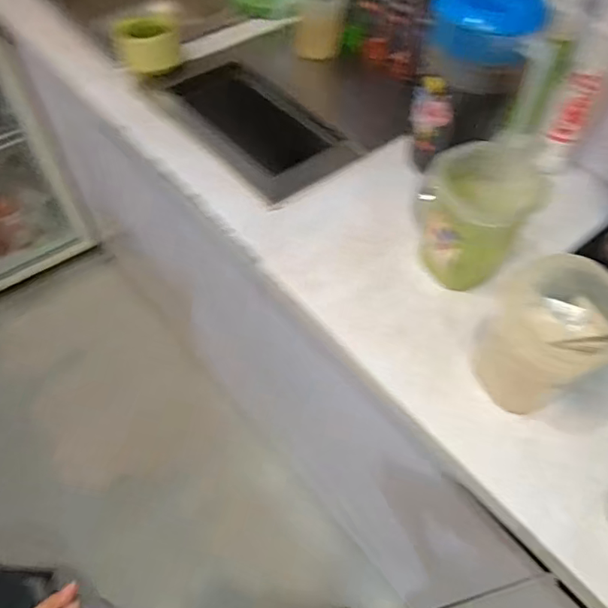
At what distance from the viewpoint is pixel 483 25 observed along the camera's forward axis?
2.405 feet

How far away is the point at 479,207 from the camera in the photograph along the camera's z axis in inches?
26.96

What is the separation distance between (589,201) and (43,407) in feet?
5.390

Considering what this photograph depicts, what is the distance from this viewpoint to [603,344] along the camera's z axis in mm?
519

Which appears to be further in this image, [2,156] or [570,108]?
[2,156]

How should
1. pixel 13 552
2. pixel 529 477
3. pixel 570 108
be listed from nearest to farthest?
1. pixel 529 477
2. pixel 570 108
3. pixel 13 552

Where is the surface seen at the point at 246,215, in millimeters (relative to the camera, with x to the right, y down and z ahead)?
(-92, -137, 823)

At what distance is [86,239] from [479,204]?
5.186 feet

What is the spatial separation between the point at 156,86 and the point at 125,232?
889 mm

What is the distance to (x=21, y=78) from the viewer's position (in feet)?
4.850

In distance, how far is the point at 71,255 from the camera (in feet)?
6.149

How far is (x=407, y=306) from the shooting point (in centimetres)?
72.4

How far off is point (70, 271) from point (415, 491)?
5.079ft

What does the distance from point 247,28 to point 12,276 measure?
1233 millimetres

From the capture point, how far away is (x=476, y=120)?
87.5cm

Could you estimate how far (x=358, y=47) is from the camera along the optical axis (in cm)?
109.9

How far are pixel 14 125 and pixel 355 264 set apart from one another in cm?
129.4

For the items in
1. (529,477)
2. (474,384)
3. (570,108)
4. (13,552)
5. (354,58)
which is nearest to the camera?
(529,477)

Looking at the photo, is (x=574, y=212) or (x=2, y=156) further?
(x=2, y=156)

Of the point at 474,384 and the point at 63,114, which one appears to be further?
the point at 63,114

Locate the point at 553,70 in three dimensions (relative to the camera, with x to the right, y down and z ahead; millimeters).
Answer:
(351, -324, 740)

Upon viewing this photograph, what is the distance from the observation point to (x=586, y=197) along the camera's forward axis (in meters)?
0.892

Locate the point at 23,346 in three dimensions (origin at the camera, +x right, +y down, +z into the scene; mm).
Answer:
(-963, 155, 1736)
